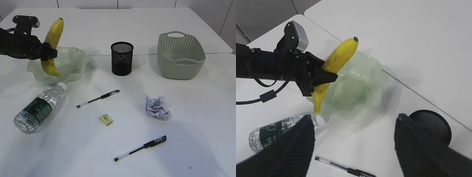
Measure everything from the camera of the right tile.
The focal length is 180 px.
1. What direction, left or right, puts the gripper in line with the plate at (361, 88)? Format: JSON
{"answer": "right"}
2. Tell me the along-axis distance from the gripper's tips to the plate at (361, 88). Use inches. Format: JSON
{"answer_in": 14.8}
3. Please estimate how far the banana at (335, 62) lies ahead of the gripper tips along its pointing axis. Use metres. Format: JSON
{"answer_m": 0.243}
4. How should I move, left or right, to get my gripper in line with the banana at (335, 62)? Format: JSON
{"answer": "left"}
